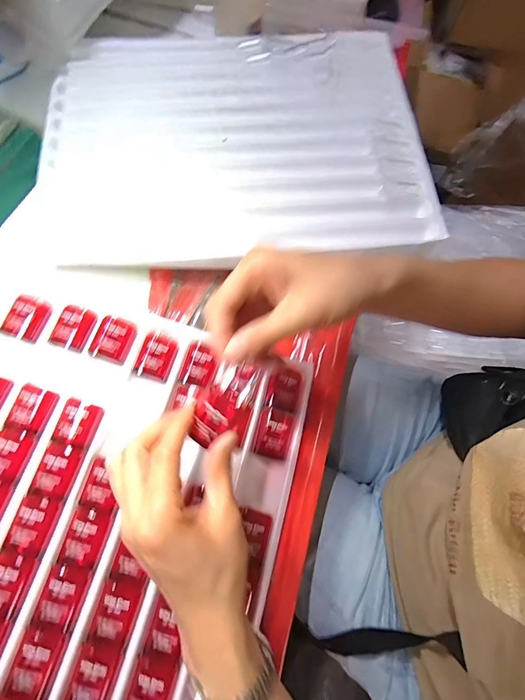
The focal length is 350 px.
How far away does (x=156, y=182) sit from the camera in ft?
1.242

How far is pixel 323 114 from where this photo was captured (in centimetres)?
38.2

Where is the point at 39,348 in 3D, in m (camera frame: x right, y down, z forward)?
(-0.207, -0.001, 0.328)

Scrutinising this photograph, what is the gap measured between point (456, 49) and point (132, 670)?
1.551m

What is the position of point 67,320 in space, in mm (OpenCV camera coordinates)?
(-178, -27, 324)

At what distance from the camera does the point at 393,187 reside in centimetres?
35.7

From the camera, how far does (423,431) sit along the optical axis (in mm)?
406

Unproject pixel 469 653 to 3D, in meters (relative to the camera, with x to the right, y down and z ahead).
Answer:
(0.150, 0.220, 0.257)

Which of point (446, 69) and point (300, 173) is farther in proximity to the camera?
point (446, 69)

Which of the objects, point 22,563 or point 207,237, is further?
point 207,237

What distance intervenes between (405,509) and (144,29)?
0.690 meters

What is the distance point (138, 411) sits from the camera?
1.060 feet

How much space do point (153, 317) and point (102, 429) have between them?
0.369 ft

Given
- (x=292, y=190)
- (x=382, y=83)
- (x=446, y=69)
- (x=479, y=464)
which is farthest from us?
(x=446, y=69)

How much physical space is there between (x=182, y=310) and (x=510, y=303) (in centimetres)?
30.1

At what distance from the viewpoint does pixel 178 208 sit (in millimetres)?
374

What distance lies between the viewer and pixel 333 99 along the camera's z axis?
0.388 m

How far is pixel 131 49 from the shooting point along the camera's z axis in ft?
1.372

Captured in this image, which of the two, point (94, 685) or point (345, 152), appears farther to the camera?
point (345, 152)

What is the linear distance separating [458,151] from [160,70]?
0.895 m

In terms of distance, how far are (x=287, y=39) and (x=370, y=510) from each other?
56.1 centimetres

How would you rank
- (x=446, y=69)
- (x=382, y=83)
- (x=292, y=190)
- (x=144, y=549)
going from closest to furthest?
1. (x=144, y=549)
2. (x=292, y=190)
3. (x=382, y=83)
4. (x=446, y=69)

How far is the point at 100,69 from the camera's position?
403 mm
